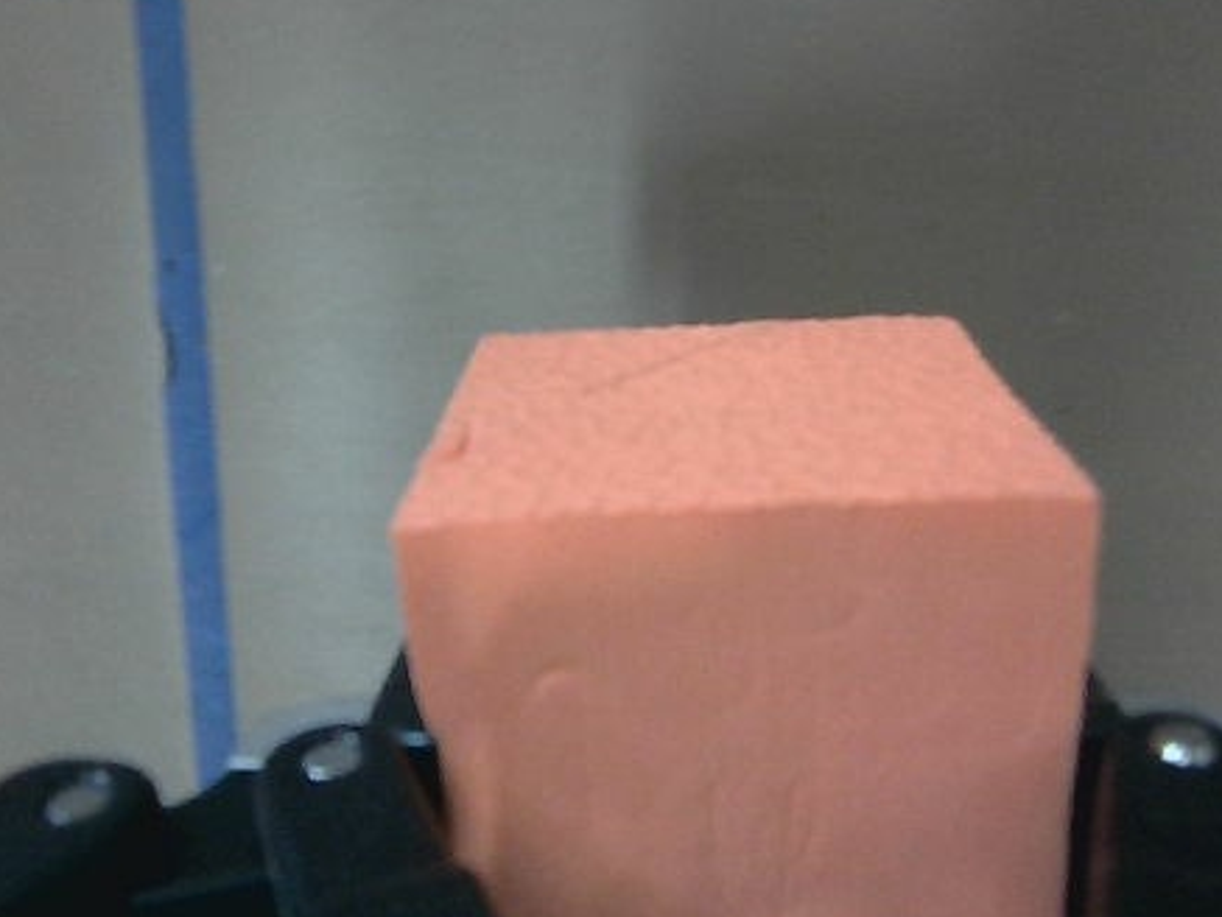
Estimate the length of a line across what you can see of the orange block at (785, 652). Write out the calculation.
Physical size ≈ 6.0 cm
Opposite edges: (409, 652), (1086, 652)
Size in pixels = 1086 − 409 = 677 px
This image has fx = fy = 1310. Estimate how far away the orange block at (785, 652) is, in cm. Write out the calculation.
Depth = focal length × physical size / size in pixels = 1310 × 6.0 / 677 = 11.6 cm
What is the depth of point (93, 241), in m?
0.256
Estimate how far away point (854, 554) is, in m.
0.115
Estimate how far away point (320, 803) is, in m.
0.104
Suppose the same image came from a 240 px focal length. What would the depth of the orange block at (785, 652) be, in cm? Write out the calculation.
Depth = focal length × physical size / size in pixels = 240 × 6.0 / 677 = 2.1 cm
